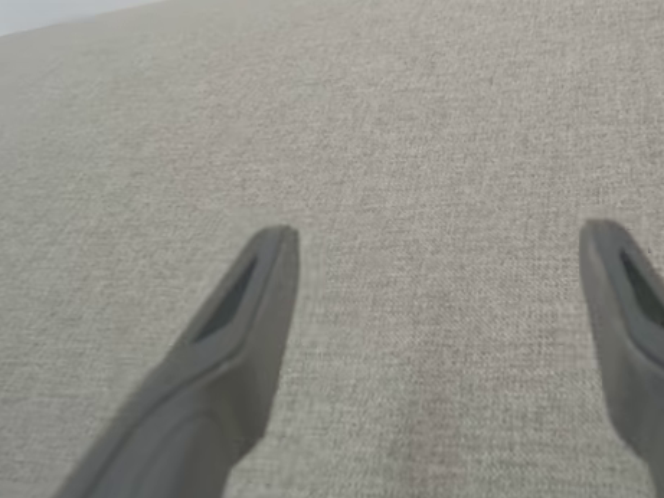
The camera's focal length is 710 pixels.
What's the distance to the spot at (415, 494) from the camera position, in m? Somewhere near 0.143 m.
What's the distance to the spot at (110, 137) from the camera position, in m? Somewhere near 0.304 m.
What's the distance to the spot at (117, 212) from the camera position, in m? Somewhere near 0.258 m.
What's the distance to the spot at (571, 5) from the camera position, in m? Somewhere near 0.253 m.
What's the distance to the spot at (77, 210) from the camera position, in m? Somewhere near 0.270 m.
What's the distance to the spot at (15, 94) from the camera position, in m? Somewhere near 0.397 m.
